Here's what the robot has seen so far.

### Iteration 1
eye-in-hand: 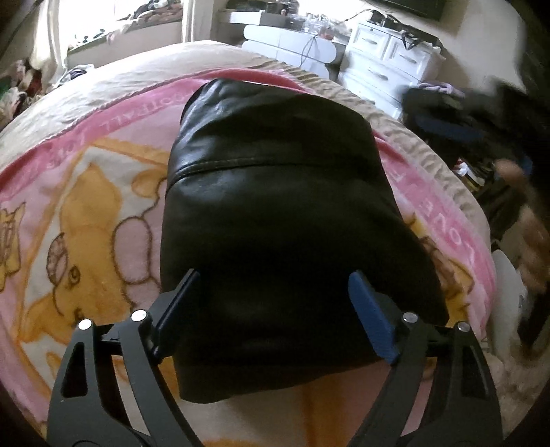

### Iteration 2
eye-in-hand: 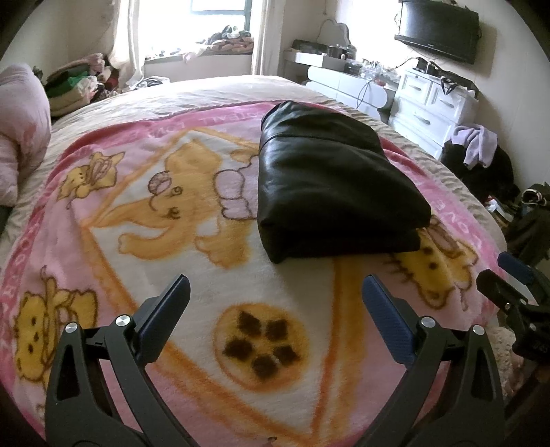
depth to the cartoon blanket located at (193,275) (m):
0.21
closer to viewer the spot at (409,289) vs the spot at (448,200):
spot at (409,289)
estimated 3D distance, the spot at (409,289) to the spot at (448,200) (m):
0.32
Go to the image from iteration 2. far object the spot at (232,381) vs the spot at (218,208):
spot at (218,208)
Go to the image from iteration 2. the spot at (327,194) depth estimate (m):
0.21
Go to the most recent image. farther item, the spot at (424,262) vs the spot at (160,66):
spot at (160,66)
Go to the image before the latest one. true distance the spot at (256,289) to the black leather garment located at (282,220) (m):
0.04
